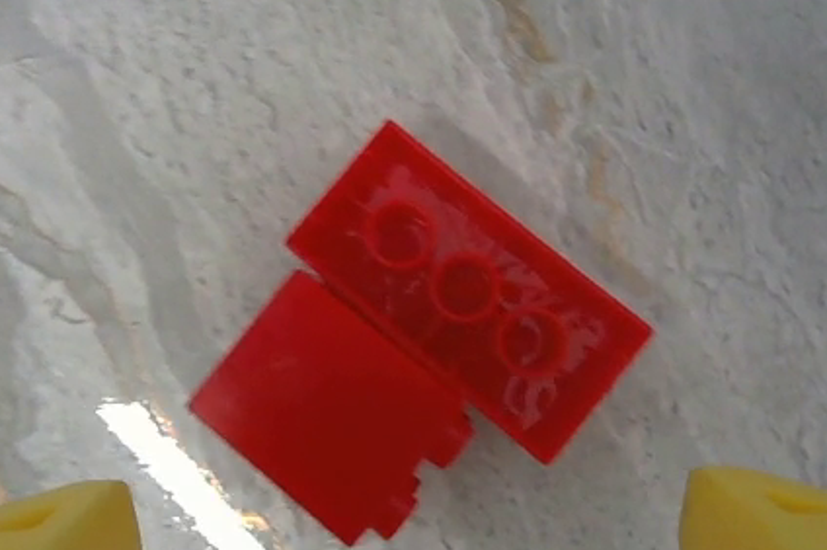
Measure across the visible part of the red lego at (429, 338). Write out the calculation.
True size ≈ 6.3 cm
Edge pixels: (299, 502), (520, 225)
Apparent size = √((520 − 299)² + (502 − 225)²) = 354 px
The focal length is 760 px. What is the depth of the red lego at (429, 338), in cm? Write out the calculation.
Depth = focal length × true size / apparent size = 760 × 6.3 / 354 = 13.5 cm
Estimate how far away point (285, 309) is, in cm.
13.5
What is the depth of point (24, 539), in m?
0.074
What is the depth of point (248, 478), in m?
0.162
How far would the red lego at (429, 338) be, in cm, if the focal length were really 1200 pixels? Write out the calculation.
Depth = focal length × true size / apparent size = 1200 × 6.3 / 354 = 21.4 cm
